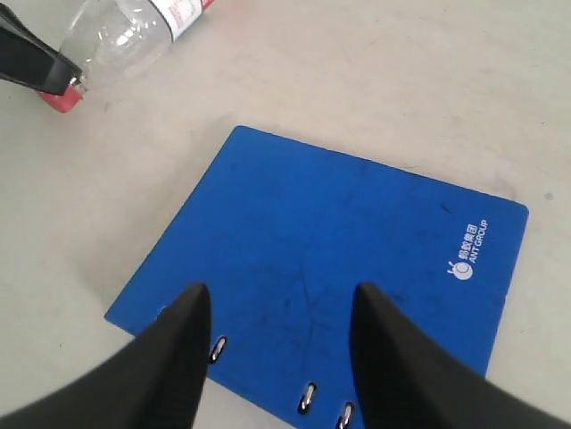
Question: If I nudge the red cap at (66, 102) horizontally to decrease its separation from the gripper, does it move right or left?
Answer: Right.

Question: If the robot must leave behind whichever item appears nearer the bottom of the photo, which of the red cap at (66, 102) or the binder at (288, 222) does it take?
Answer: The red cap.

Question: If the camera were pointing due south, would the red cap at (66, 102) be west or east of the binder at (288, 222)?
Answer: East.

